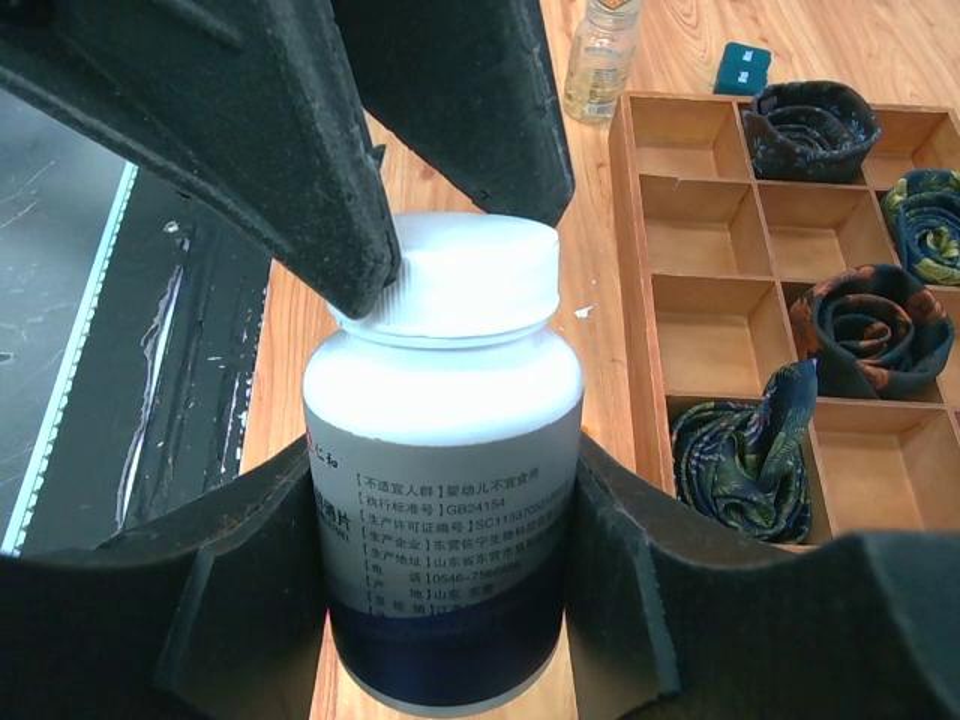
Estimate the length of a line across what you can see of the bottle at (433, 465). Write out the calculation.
True size ≈ 4.5 cm
Opposite edges: (311, 465), (575, 465)
Size in the image = 575 − 311 = 264 px
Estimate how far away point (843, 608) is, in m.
0.036
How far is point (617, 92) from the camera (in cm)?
47.6
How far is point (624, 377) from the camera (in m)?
0.392
